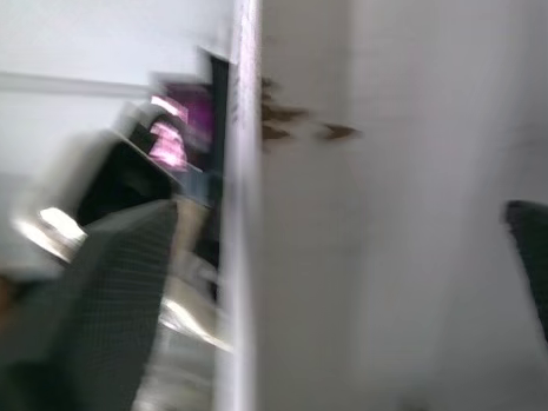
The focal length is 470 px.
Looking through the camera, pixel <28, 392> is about 56 mm away.
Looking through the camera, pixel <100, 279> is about 71 mm away.
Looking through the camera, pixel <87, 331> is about 65 mm away.
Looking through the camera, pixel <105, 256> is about 73 mm away.
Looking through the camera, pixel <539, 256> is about 89 mm away.
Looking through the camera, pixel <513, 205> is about 93 mm away.
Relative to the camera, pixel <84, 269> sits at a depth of 71 mm.
